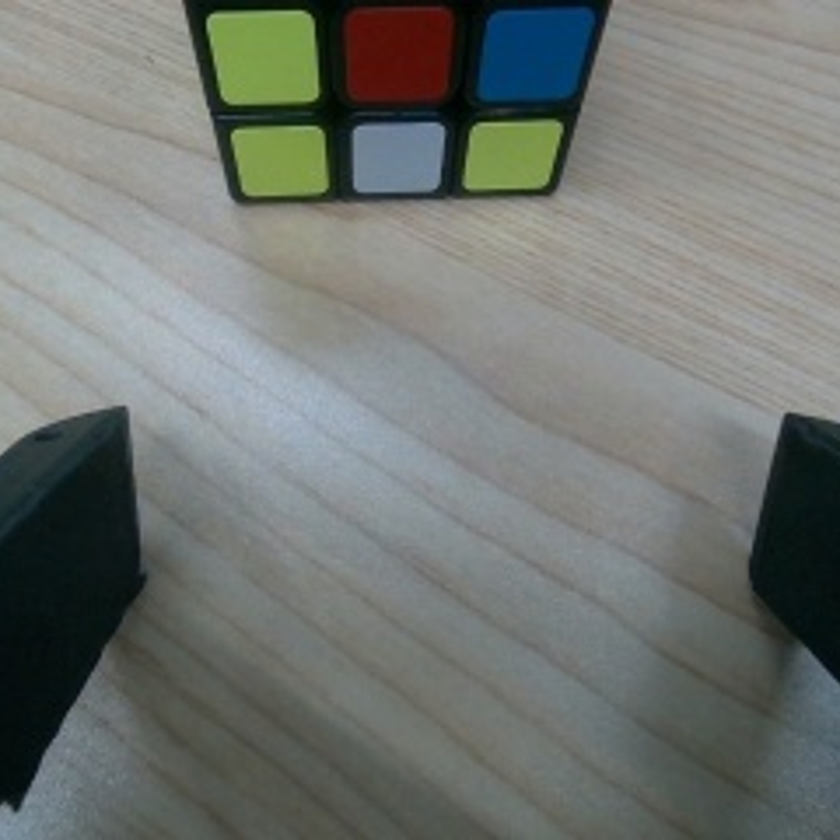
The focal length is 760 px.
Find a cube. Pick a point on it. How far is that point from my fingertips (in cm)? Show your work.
Where the fingertips would meet: pixel (430, 464), depth ≈ 11.2 cm
Cube: pixel (393, 96), depth ≈ 11.2 cm
Ahead = object depth - fingertip depth = 11.2 - 11.2 = 0.0 cm
Right of the fingertips ≈ -0.5 cm
Down from the fingertips ≈ -5.4 cm
Total distance = sqrt(ahead^2 + right^2 + down^2) = sqrt(0.0^2 + (-0.5)^2 + (-5.4)^2) = 5.4 cm
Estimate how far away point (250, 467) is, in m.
0.107
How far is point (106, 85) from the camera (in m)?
0.144
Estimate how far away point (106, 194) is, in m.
0.131
